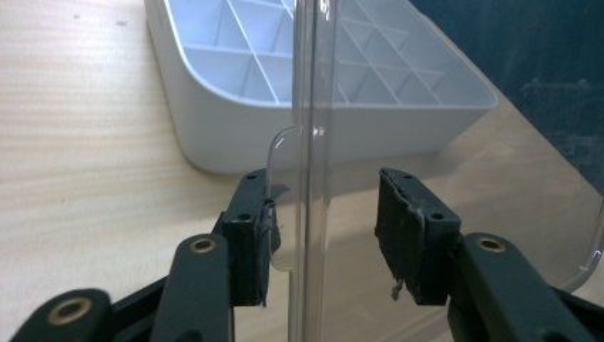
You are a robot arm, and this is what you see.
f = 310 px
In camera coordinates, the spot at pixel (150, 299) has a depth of 6 cm.
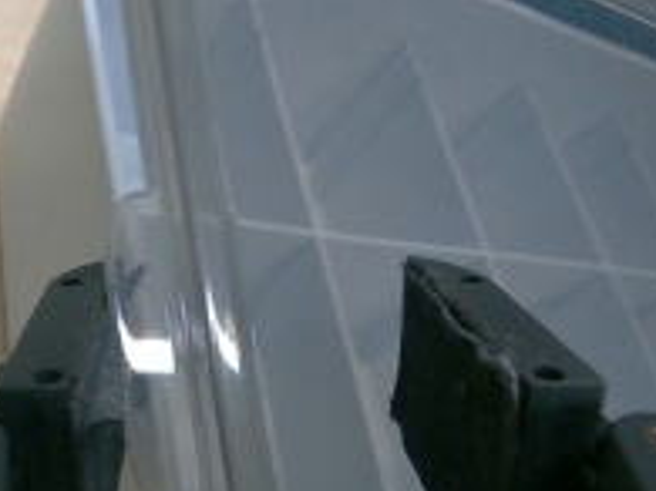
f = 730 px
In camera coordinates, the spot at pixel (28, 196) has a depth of 16 cm.
